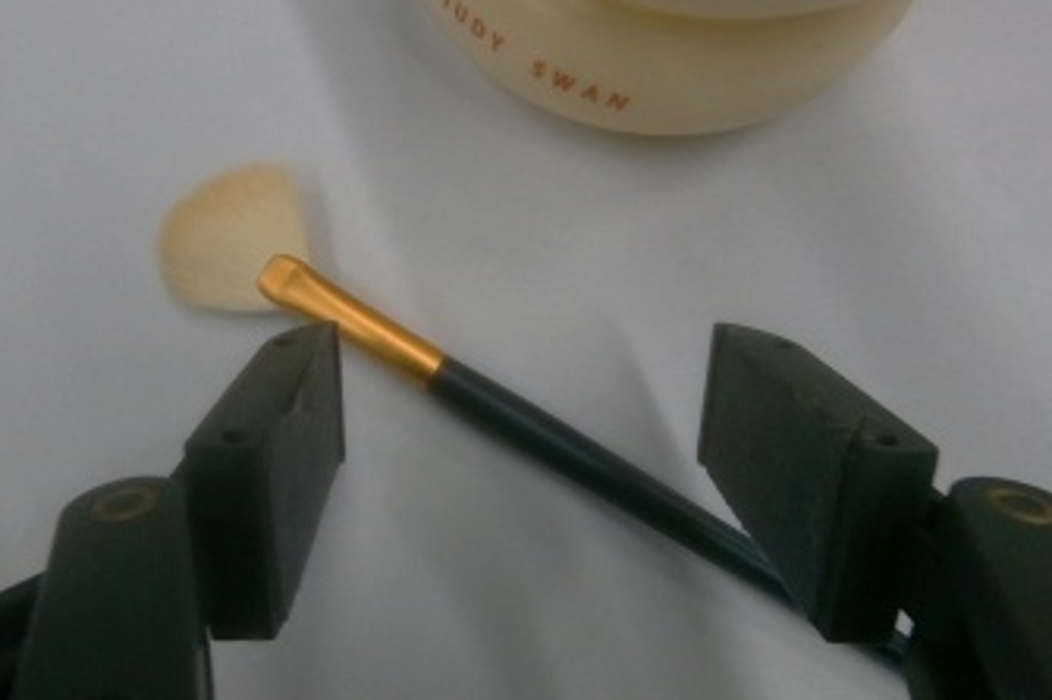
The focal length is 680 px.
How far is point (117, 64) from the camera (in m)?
0.135
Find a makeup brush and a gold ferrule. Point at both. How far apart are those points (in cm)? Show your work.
Makeup brush: at (227, 227), depth ≈ 11.7 cm
Gold ferrule: at (293, 284), depth ≈ 11.7 cm
Offset across the image ≈ 1.5 cm
Depth offset = 11.7 - 11.7 = 0.0 cm
Total distance = sqrt(offset across the image^2 + depth offset^2) = sqrt(1.5^2 + 0.0^2) = 1.5 cm
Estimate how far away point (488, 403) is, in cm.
11.4
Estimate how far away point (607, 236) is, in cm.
13.0
